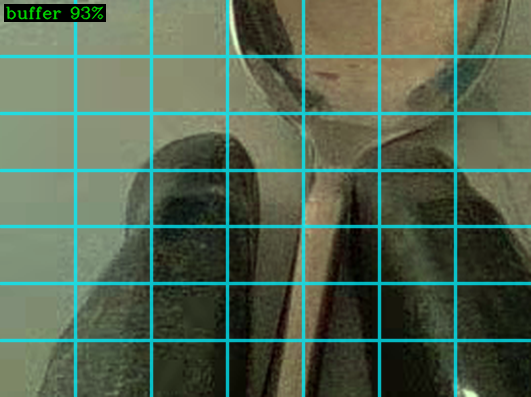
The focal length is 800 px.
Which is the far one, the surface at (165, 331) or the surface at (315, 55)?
the surface at (315, 55)

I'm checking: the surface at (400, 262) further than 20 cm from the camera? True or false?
false

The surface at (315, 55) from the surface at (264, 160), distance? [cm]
~1.7 cm

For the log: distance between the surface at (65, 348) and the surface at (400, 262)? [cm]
~3.4 cm

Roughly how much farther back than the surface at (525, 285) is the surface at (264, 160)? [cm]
~4.5 cm

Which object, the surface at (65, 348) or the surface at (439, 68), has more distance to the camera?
the surface at (439, 68)

